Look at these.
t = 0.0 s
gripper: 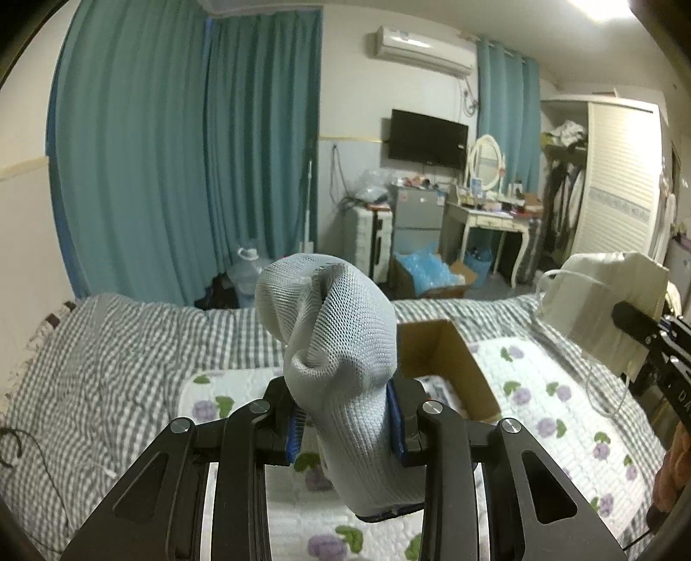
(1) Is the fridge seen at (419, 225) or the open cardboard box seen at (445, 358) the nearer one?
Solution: The open cardboard box.
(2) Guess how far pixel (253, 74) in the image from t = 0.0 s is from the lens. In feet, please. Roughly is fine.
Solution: That's 5 feet.
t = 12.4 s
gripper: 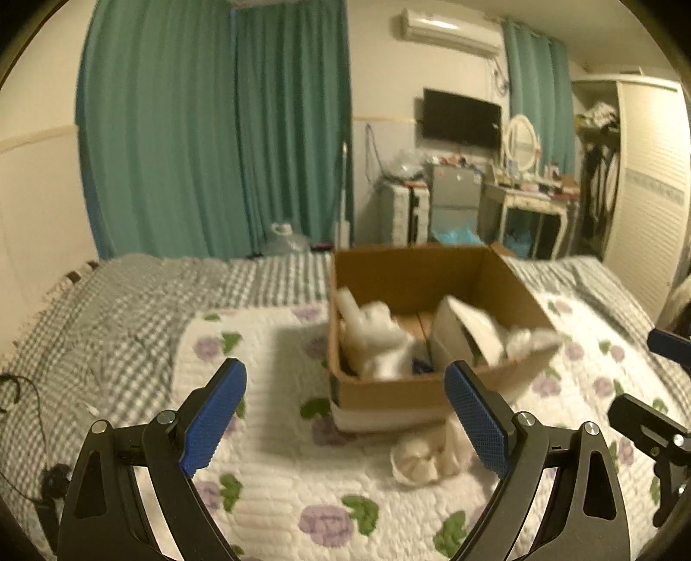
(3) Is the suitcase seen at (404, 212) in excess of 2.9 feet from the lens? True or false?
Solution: True
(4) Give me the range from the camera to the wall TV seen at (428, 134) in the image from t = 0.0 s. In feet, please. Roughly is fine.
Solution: I'd estimate 6 feet.
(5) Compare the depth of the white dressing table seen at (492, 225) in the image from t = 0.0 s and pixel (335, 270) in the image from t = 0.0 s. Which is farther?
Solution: Probably the white dressing table seen at (492, 225) in the image from t = 0.0 s.
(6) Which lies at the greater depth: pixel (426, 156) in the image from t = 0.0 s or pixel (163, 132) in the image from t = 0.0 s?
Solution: Pixel (426, 156) in the image from t = 0.0 s, I'd say.
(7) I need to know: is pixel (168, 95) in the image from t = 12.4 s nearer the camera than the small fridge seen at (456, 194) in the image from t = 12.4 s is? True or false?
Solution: True
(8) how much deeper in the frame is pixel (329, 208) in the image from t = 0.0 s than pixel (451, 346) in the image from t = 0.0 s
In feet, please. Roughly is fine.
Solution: About 6 feet.
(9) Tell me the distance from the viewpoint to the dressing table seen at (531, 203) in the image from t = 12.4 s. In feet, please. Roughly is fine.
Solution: It's roughly 5 feet from the lens.
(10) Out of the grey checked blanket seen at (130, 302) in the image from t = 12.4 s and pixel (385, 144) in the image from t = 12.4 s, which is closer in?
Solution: Looks like the grey checked blanket seen at (130, 302) in the image from t = 12.4 s.
